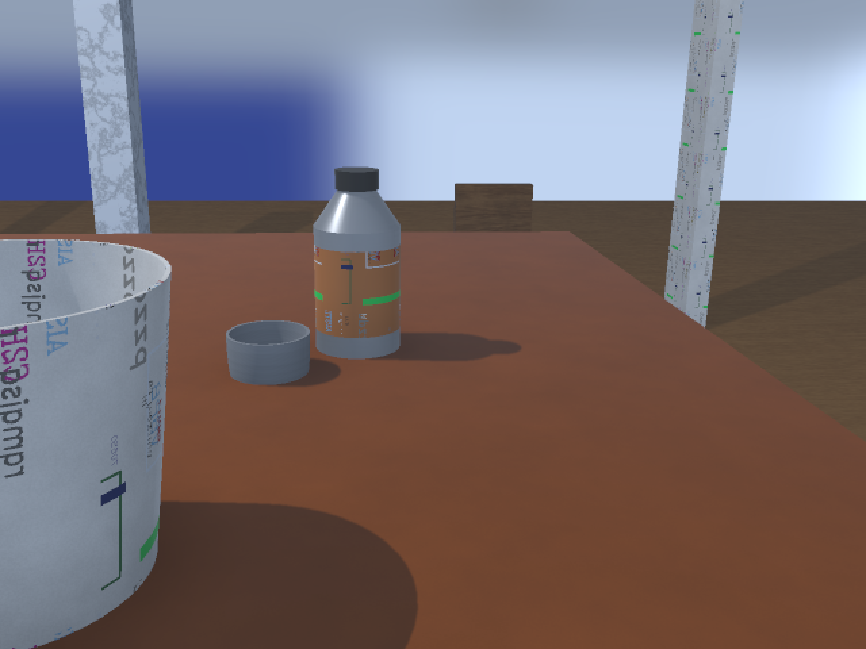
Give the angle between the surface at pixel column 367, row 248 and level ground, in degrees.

Approximately 89 degrees

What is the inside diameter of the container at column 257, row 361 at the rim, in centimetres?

Approximately 5.0 centimeters

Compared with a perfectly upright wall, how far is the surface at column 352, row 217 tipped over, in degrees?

Approximately 35 degrees

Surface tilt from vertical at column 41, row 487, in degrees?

Approximately 7 degrees

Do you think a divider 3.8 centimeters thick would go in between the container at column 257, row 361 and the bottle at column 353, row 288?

No

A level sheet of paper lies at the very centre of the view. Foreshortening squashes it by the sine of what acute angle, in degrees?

Approximately 17 degrees

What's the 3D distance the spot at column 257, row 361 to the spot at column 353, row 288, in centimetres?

Approximately 8.4 centimeters

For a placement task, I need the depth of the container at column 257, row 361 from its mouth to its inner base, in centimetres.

Approximately 2.3 centimeters

